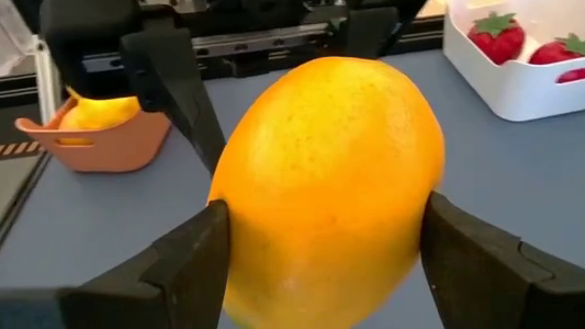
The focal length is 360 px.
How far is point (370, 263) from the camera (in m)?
0.094
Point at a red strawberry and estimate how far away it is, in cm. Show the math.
Pixel: (497, 36)
Edges: (484, 18), (519, 53)
Apparent span = sqrt((519 - 484)^2 + (53 - 18)^2) = 49 px
Physical span ≈ 5.9 cm
Distance = focal length * physical span / apparent span = 360 * 5.9 / 49 = 43.3 cm
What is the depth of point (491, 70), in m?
0.394
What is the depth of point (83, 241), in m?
0.365
